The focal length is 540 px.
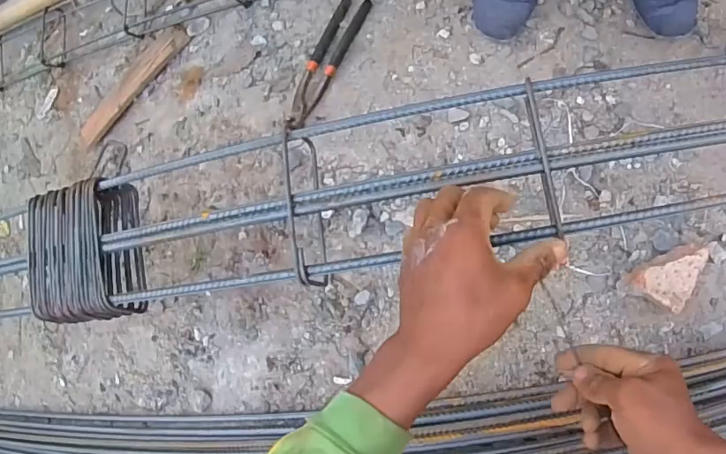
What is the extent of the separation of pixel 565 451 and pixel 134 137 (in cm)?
78.4

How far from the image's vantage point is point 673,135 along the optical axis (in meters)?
0.420

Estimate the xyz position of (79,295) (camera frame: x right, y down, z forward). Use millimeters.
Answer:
(-318, 75, 536)

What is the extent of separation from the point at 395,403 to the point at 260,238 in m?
0.425

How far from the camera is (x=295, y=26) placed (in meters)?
0.790

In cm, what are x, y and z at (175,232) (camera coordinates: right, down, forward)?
(-18.9, 0.7, 51.9)

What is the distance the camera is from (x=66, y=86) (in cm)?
92.2

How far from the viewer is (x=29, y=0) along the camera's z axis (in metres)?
0.921

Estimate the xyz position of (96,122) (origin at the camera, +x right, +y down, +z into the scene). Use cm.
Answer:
(-47.6, -17.0, 85.3)

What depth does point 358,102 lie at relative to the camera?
28.36 inches

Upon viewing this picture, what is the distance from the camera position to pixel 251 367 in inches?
26.35

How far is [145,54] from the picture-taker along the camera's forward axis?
0.873 metres

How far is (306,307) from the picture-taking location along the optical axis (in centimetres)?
67.3

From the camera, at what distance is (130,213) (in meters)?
0.617
